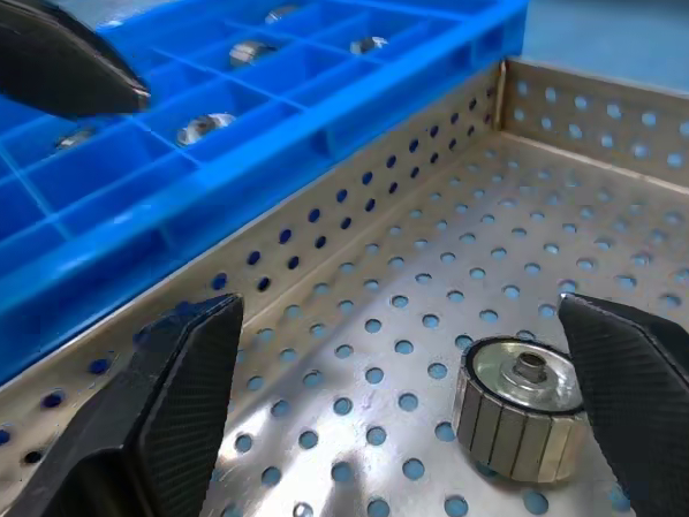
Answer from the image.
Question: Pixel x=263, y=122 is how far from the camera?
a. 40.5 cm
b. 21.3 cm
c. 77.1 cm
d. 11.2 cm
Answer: b

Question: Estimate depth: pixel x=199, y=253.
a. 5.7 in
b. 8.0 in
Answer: a

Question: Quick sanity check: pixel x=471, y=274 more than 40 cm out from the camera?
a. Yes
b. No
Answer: b

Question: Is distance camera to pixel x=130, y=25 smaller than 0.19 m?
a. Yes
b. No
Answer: b

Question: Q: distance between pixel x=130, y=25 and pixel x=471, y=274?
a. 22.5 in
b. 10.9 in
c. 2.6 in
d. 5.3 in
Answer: b

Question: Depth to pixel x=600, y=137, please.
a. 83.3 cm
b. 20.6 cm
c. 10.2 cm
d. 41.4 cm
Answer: b

